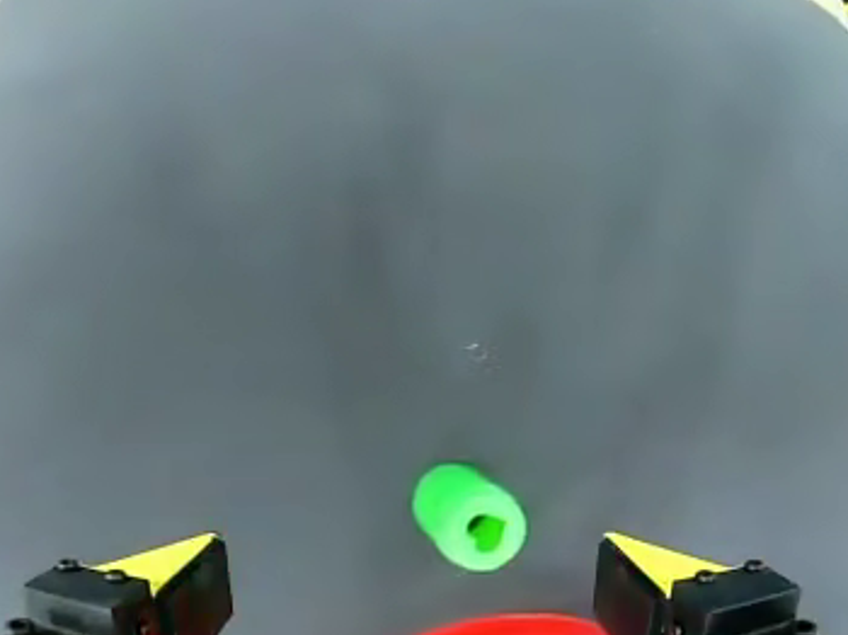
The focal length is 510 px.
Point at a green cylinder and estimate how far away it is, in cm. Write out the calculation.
Position in the image: (473, 519)
Edge pixels: (443, 553), (491, 484)
Apparent span = sqrt((491 - 443)**2 + (553 - 484)**2) = 84 px
Real span ~ 2.3 cm
Distance = focal length * real span / apparent span = 510 * 2.3 / 84 = 14.0 cm
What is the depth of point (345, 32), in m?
0.20
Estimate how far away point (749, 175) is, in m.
0.21
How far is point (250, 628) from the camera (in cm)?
16.8
